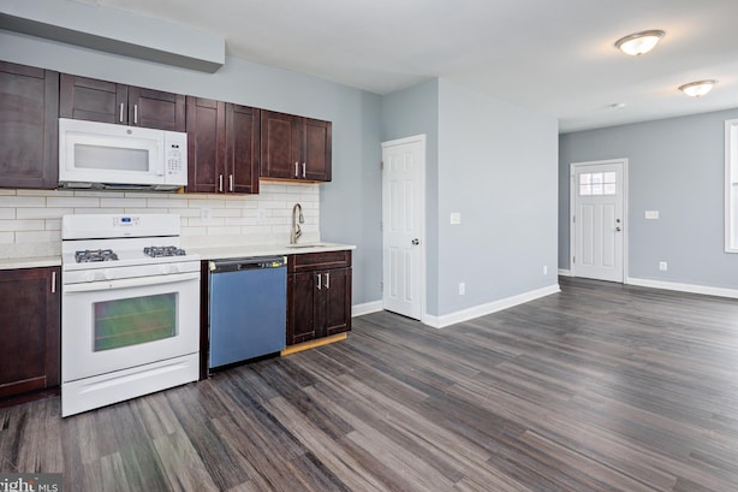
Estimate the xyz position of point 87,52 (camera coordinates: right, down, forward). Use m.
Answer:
(-2.15, -1.48, 2.94)

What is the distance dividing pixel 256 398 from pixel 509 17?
3.33 metres

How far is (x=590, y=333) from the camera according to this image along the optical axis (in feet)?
13.3

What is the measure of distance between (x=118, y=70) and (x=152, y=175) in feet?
3.08

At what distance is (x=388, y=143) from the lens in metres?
4.78

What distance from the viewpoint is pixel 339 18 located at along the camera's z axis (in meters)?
2.97

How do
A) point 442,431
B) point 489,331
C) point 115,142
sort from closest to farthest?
point 442,431 < point 115,142 < point 489,331

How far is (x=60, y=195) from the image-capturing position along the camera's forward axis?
9.40 feet

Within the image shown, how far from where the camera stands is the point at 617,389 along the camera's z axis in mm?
2804

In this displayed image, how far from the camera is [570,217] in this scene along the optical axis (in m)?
7.37

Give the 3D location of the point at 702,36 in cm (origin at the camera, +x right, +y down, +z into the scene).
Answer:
(280, -176, 329)

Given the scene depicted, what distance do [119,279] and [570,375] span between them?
3297 millimetres

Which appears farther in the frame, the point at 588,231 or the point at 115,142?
the point at 588,231

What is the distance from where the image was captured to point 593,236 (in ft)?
23.2

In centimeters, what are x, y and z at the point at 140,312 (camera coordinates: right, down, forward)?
(-154, 44, 260)

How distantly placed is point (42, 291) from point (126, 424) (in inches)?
40.3

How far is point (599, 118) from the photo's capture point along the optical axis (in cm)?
622

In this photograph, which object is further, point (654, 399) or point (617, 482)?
point (654, 399)

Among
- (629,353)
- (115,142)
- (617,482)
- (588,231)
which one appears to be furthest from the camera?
(588,231)

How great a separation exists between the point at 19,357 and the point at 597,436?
3521 mm

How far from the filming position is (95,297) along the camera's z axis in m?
2.42

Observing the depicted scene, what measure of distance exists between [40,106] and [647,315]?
6.20 m

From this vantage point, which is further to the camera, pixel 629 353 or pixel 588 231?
pixel 588 231
